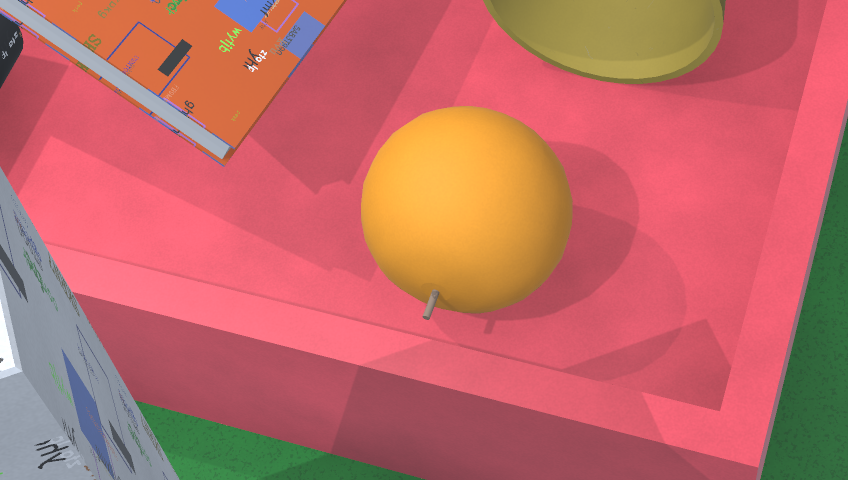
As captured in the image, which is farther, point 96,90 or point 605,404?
point 96,90

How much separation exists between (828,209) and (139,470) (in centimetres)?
30.9

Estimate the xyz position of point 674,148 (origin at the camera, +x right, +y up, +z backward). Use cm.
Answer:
(9.2, 3.4, -57.8)

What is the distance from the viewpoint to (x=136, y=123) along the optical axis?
61.0 cm

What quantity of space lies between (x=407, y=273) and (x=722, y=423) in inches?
4.79

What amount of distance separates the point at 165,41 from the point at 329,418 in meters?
0.138

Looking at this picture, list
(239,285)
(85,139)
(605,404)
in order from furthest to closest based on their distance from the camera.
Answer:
(85,139) > (239,285) > (605,404)

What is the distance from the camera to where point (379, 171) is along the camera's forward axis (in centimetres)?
51.4

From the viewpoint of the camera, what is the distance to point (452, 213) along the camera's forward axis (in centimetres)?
49.6

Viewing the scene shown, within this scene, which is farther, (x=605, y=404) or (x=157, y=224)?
(x=157, y=224)

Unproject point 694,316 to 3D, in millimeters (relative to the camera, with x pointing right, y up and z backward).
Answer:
(93, -26, -541)

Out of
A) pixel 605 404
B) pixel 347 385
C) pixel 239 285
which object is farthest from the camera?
pixel 239 285

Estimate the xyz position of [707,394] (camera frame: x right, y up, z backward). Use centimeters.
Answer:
(9.4, -5.1, -52.5)

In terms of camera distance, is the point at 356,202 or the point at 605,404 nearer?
the point at 605,404

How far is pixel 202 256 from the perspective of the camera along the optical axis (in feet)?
1.883

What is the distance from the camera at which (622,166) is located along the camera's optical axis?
577 mm

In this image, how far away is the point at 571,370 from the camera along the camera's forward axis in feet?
1.754

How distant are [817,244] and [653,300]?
2.46 inches

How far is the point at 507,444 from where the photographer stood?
0.475 metres

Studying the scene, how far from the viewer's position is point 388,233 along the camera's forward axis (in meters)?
0.508

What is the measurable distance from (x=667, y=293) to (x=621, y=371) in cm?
3.4

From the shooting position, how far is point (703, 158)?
57.5cm

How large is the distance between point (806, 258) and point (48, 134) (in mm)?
300
